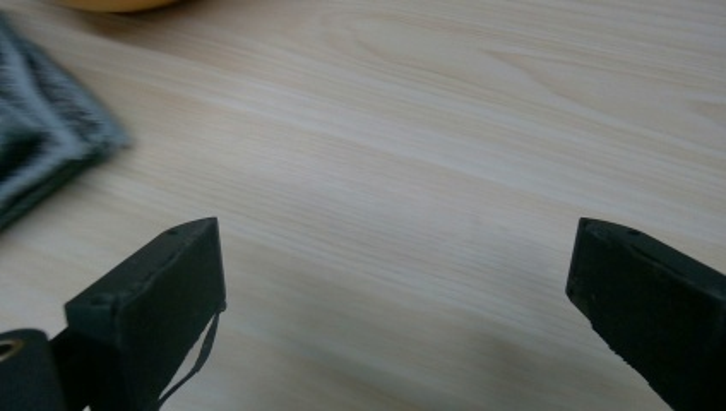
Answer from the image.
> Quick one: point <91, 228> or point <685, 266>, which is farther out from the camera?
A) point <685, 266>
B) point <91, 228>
B
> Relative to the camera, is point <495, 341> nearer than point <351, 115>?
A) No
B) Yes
B
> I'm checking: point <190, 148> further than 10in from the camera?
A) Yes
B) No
B
